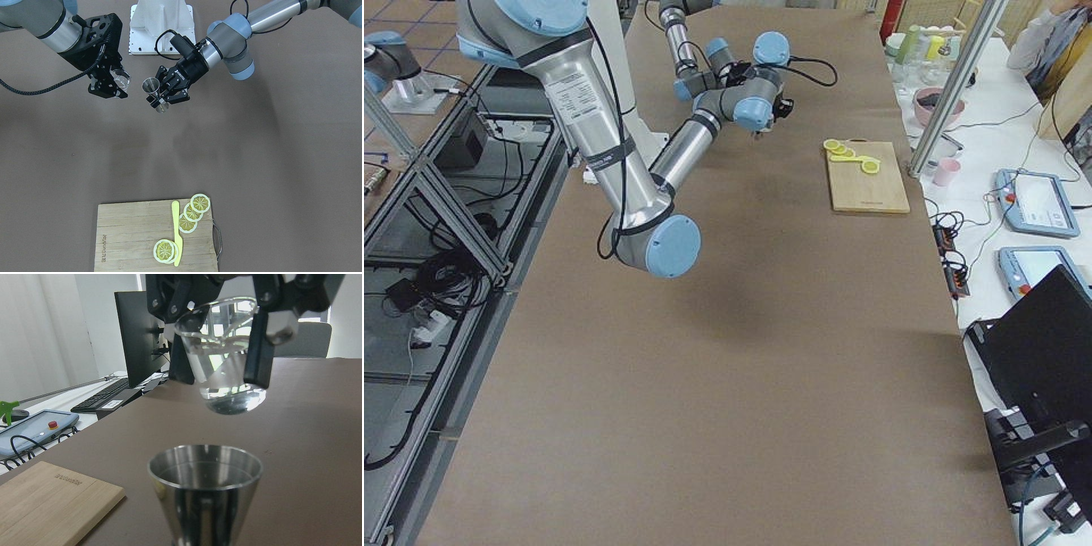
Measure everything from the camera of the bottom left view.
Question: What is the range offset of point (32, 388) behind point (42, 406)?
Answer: 1.33 meters.

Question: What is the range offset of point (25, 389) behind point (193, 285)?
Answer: 2.33 meters.

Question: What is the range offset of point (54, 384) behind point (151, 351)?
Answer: 1.47 meters.

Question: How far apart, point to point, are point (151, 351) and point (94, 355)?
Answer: 1.41 meters.

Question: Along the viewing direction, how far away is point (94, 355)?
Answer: 2.31 meters.

